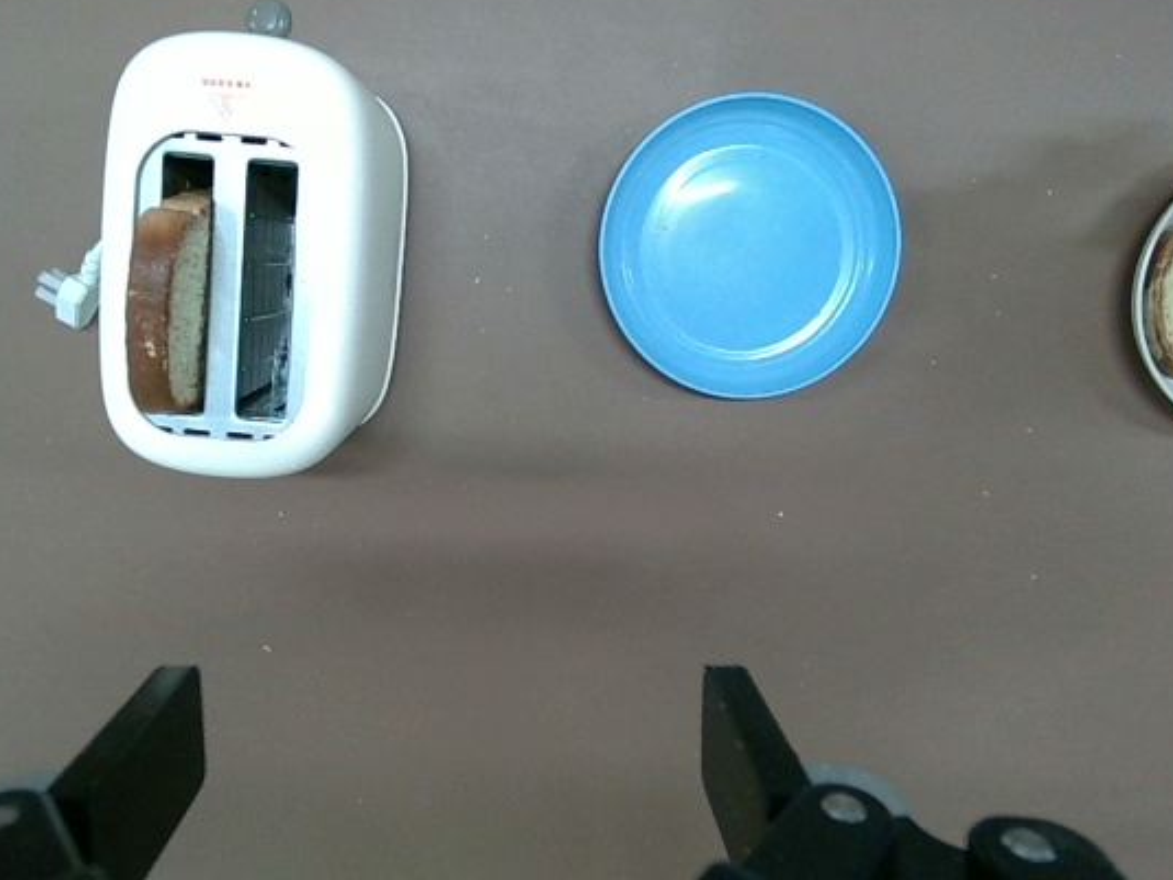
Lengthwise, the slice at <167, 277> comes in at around 10 centimeters.
